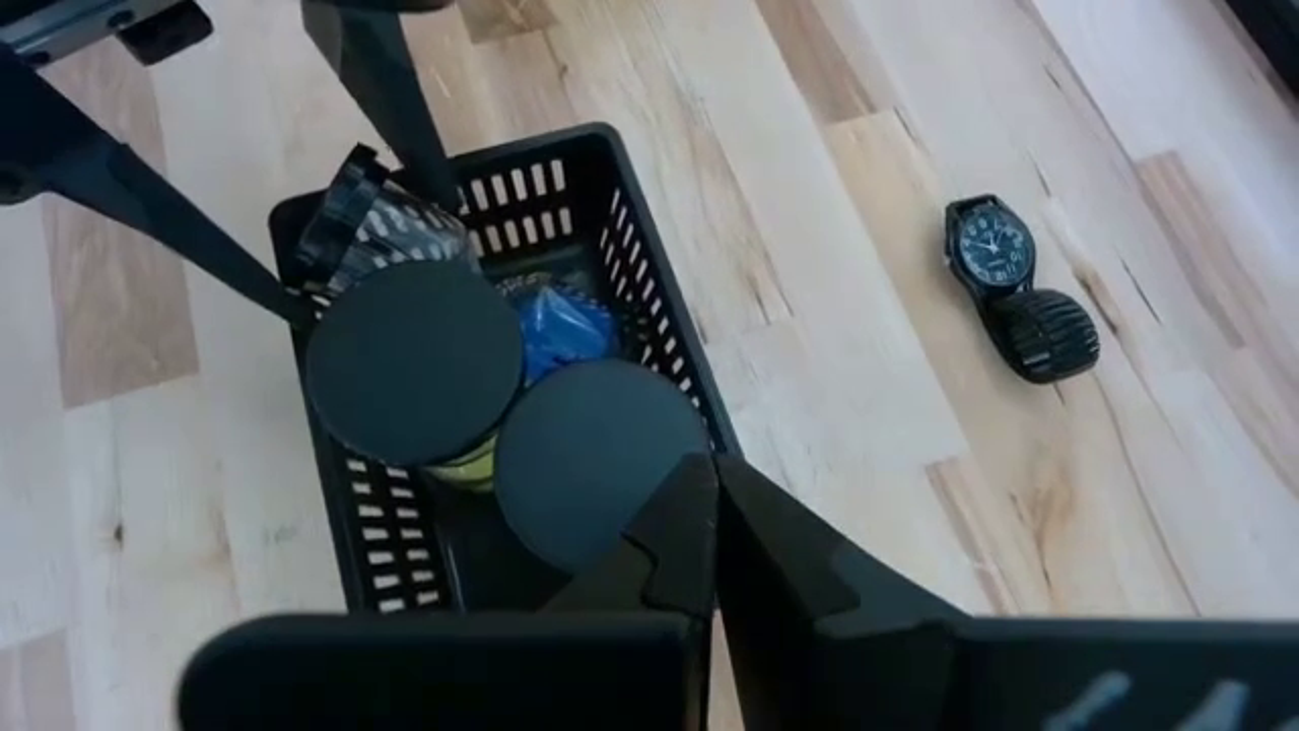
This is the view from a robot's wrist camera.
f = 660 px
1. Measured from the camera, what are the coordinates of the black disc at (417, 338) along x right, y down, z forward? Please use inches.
(-2.0, -0.3, 5.6)
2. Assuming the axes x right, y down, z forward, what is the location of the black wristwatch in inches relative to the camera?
(5.6, -0.6, 9.4)
